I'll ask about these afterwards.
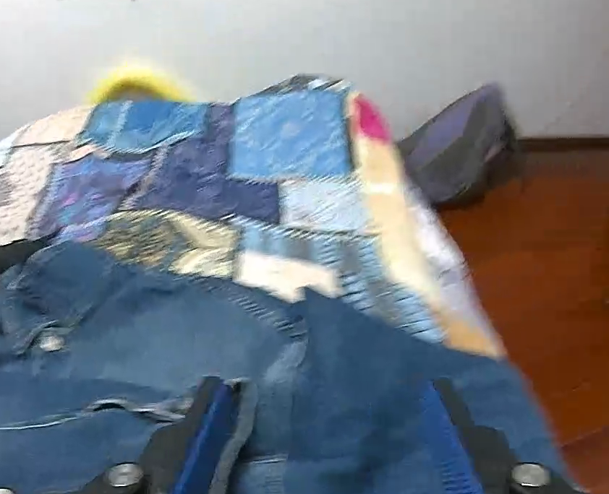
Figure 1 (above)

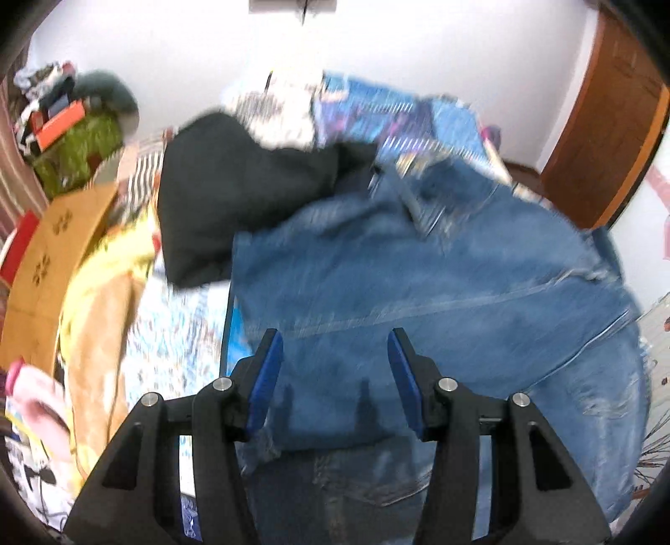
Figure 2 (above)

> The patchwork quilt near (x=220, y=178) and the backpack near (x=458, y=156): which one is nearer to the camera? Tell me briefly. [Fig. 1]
The closer one is the patchwork quilt.
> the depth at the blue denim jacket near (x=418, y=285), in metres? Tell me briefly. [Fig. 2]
Around 0.243 m.
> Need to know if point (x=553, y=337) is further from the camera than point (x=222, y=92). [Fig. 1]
Nope
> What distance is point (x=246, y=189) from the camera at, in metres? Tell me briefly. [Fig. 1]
I'd estimate 0.675 m.
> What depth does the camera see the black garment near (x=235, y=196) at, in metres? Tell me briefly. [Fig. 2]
0.249 m, roughly.
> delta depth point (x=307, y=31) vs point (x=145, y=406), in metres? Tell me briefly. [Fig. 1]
Around 1.104 m deeper.
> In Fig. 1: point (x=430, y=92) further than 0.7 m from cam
Yep
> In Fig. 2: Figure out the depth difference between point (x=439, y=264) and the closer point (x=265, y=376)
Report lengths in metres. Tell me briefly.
Roughly 0.172 m.
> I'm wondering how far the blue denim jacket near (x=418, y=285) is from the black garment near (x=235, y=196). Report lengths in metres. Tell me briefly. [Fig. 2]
Somewhere around 0.208 m.
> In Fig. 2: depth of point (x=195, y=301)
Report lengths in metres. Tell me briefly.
It's roughly 0.262 m from the lens.
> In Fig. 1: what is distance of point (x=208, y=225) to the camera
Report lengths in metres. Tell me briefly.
I'd estimate 0.526 m.
